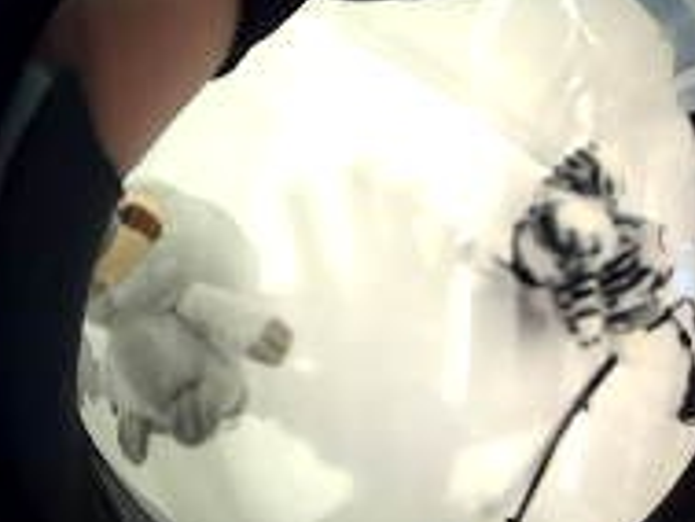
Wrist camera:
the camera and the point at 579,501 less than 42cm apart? yes
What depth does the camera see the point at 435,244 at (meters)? Roughly 0.199m.
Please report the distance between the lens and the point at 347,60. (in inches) 8.4in.
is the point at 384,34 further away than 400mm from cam no
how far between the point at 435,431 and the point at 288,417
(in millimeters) ~104mm
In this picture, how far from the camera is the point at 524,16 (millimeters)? Looks like 221mm.
